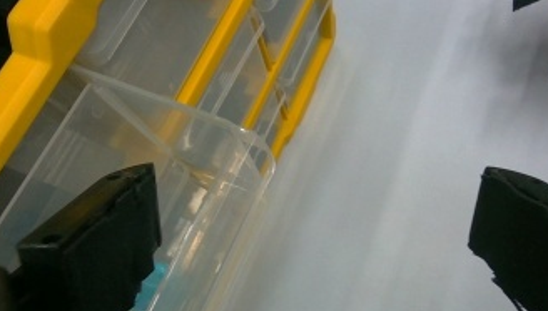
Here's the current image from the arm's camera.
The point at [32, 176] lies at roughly 13 cm from the camera.
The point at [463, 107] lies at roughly 42 cm from the camera.
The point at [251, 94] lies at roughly 31 cm from the camera.
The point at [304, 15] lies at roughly 35 cm from the camera.
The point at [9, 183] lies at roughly 14 cm from the camera.
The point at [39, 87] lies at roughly 13 cm from the camera.
